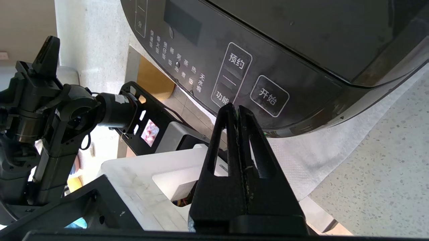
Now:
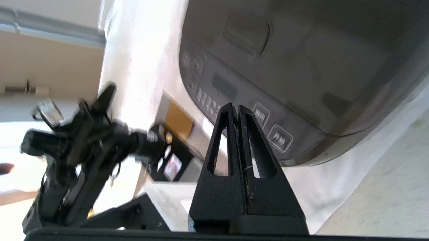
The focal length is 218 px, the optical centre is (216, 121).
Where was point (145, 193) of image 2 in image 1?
[103, 175]
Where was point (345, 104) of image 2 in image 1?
[388, 28]
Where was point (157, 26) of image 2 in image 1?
out of view
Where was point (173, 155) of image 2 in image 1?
[149, 121]
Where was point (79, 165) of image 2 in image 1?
[38, 141]
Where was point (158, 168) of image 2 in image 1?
[134, 135]
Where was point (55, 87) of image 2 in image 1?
[14, 50]
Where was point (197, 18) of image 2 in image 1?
out of view
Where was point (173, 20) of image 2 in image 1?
out of view
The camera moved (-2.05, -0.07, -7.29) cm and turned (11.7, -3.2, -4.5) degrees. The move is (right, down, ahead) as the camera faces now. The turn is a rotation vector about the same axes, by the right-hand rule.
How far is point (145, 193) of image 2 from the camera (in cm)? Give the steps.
Same point in image 1: (103, 175)
Lens distortion: small
Without the rotation = (103, 175) rotated by (-11.7, 3.2, 4.5) degrees = (105, 214)
Disparity in x = 105 - 145 = -40 px
Pixels from centre = 105 - 216 = -111 px
Depth = (focal length · move right - pixels from centre · move ahead) / disparity = (218 · (-2.05) - (-111) · (-7.29)) / (-40) = (-446.9 - 809.19) / (-40) = -1256.09 / (-40) = 31.4 cm
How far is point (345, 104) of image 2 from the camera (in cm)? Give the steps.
Same point in image 1: (388, 28)
Lens distortion: small
Without the rotation = (388, 28) rotated by (-11.7, 3.2, 4.5) degrees = (403, 88)
Disparity in x = 403 - 345 = 58 px
Pixels from centre = 403 - 216 = 187 px
Depth = (focal length · move right - pixels from centre · move ahead) / disparity = (218 · (-2.05) - 187 · (-7.29)) / 58 = (-446.9 - (-1363.23)) / 58 = 916.33 / 58 = 15.8 cm
